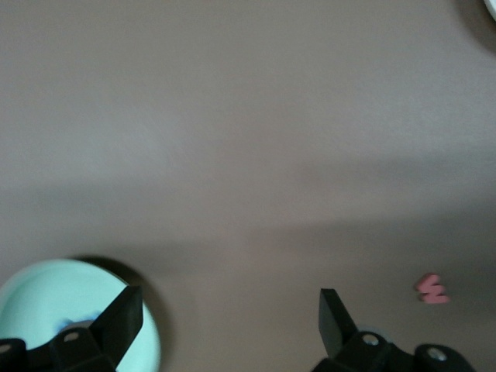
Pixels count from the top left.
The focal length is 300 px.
> If the gripper swept sideways toward the red letter at (432, 288), which of its sides, left or right, would the gripper reach first, as seen from the camera?
[A] right
[B] left
B
> Suppose the red letter at (432, 288) and a cup placed at the exact middle of the image trade positions. Which way does the cup travel, right or left?
[A] left
[B] right
B
> Nudging the green plate at (46, 310) so it sits nearer the image's vertical centre line means moving it which way, left or right?
[A] left
[B] right
B
